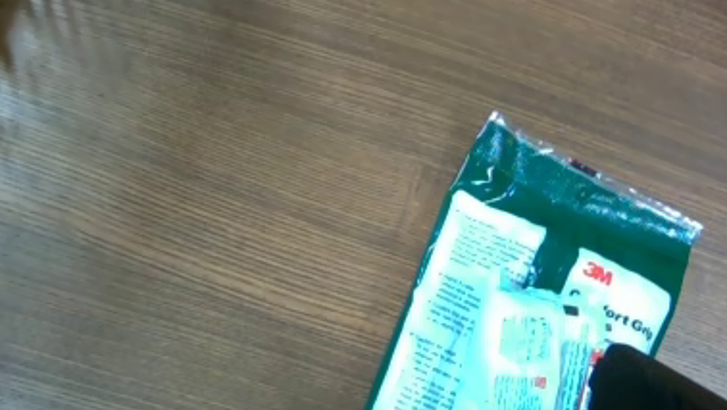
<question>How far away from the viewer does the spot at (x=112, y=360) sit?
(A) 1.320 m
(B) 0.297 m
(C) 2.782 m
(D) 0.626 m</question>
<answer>(B) 0.297 m</answer>
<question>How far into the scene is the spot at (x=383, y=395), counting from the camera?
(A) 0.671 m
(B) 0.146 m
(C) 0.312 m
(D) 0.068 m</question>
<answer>(C) 0.312 m</answer>
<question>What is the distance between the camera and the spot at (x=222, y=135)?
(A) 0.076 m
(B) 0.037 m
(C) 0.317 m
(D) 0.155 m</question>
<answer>(C) 0.317 m</answer>
